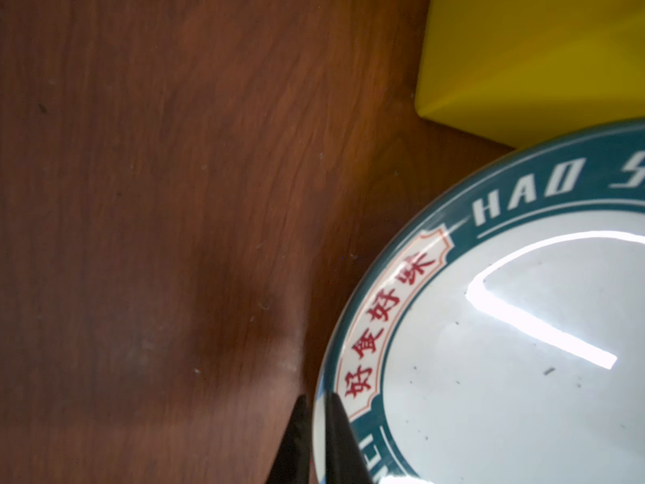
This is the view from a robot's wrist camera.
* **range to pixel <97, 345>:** 9.7 cm
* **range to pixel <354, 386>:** 10.8 cm
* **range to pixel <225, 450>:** 11.6 cm
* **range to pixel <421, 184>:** 13.3 cm
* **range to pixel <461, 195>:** 8.9 cm
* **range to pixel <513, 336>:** 11.8 cm
